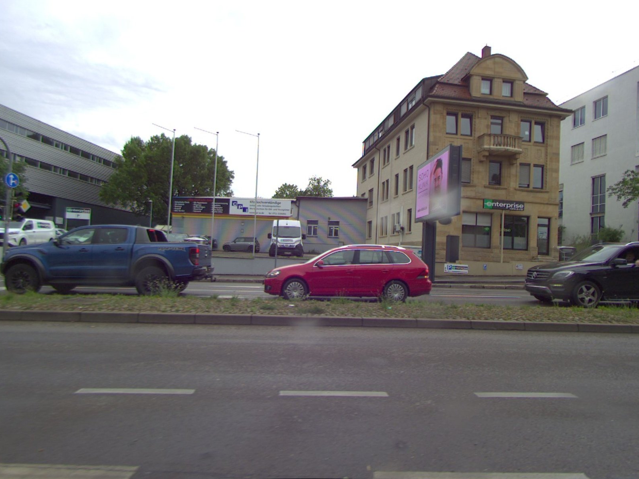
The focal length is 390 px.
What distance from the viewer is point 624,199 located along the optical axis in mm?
33358

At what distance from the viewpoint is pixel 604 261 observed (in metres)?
10.5

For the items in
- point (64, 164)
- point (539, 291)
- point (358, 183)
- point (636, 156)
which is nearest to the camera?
point (539, 291)

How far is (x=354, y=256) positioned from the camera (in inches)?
397

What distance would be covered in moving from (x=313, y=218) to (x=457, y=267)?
22064 millimetres

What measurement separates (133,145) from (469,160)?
50.5 metres

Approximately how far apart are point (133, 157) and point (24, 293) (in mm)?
56907

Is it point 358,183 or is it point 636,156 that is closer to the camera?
point 636,156

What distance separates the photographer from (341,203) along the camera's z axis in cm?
4328

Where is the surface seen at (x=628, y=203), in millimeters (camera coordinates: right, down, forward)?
(25522, -2873, 32992)

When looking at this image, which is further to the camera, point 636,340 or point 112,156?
point 112,156

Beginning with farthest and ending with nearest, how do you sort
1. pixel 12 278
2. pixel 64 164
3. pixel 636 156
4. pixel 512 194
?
pixel 64 164
pixel 636 156
pixel 512 194
pixel 12 278

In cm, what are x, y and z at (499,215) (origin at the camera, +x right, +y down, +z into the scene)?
(1250, -158, 2754)

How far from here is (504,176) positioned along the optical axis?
2854 centimetres

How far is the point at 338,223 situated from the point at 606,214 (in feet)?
80.5

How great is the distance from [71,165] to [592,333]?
69187 millimetres

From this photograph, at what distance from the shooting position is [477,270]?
958 inches

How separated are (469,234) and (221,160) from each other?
175 ft

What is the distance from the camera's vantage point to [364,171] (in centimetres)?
4381

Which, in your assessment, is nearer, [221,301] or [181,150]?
[221,301]

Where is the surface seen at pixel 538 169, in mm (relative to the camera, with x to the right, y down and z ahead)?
(16135, -4913, 29317)

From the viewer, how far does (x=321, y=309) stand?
7.46 metres

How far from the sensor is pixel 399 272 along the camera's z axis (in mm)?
10146
